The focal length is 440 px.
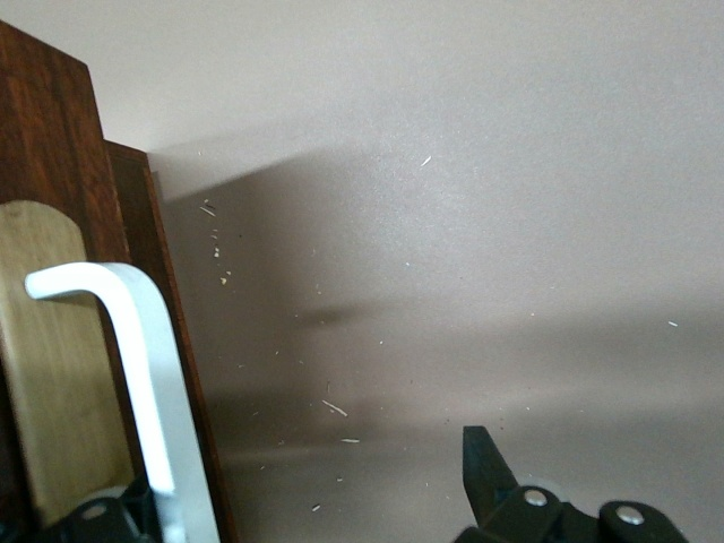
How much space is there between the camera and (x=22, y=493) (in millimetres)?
114

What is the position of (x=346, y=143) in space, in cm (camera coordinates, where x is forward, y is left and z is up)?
(24.7, 1.1, 7.5)

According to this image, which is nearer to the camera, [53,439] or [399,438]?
[53,439]

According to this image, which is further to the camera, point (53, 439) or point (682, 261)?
point (682, 261)

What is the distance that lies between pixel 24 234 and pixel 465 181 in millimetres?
188

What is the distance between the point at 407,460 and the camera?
0.820ft

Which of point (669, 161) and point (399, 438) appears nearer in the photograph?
point (669, 161)

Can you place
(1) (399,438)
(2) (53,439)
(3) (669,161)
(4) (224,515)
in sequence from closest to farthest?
(2) (53,439) → (3) (669,161) → (1) (399,438) → (4) (224,515)

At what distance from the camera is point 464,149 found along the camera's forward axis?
0.751 feet

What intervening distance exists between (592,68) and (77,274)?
0.23m

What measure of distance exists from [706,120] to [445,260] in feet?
0.44

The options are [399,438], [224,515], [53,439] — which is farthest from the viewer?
[224,515]

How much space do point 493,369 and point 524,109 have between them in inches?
5.31

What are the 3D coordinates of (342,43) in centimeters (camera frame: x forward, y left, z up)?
(24.3, 1.3, 13.0)

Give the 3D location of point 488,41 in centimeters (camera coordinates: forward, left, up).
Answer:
(22.2, -6.3, 12.0)

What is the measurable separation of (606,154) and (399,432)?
182 mm

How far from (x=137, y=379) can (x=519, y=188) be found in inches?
7.50

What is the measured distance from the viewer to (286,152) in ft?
0.85

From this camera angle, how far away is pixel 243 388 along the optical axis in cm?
27.7

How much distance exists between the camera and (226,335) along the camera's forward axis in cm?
27.8

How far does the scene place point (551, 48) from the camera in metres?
0.21

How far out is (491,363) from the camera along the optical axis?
0.23 meters

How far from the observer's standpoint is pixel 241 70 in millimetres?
262
